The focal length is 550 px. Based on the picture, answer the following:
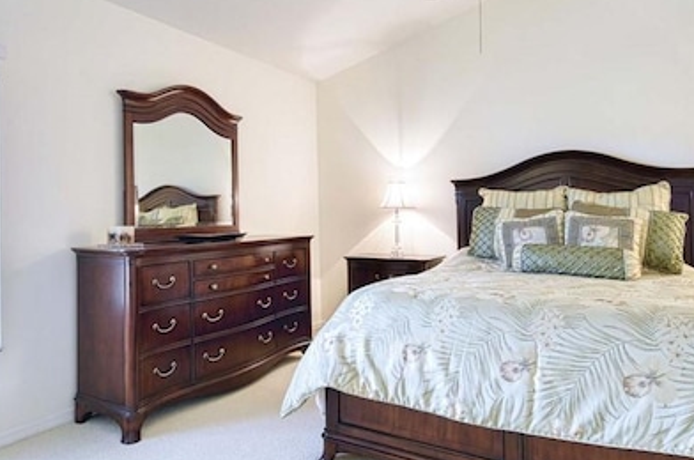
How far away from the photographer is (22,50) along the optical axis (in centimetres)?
277

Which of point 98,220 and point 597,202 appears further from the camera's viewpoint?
point 597,202

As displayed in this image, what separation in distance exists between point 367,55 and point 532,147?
1725 millimetres

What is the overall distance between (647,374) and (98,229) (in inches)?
113

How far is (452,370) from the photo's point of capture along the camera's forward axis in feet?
7.63

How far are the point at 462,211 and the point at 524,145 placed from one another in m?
0.73

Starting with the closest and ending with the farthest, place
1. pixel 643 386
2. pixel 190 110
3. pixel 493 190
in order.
pixel 643 386 < pixel 190 110 < pixel 493 190

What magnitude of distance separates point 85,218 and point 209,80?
1.51 m

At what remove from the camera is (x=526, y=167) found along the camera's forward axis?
453 cm

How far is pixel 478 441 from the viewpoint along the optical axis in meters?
2.37

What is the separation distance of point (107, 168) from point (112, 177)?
0.22 ft

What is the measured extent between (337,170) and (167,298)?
2.67 metres

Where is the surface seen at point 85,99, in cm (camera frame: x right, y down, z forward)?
(-155, -77, 312)

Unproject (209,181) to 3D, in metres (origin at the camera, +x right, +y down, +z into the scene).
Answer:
(-1.05, -0.37, 4.10)

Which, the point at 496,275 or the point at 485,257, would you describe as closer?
the point at 496,275

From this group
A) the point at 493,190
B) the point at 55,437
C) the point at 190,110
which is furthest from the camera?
the point at 493,190

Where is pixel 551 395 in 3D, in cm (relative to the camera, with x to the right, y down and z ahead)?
(75, 61, 216)

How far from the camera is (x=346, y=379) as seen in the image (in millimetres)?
2549

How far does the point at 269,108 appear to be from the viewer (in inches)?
190

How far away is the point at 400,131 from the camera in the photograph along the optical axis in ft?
16.7

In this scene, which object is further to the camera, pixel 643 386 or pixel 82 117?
pixel 82 117

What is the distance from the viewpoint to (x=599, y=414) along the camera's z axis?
2.09 m

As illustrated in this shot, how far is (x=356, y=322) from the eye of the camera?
8.49 feet
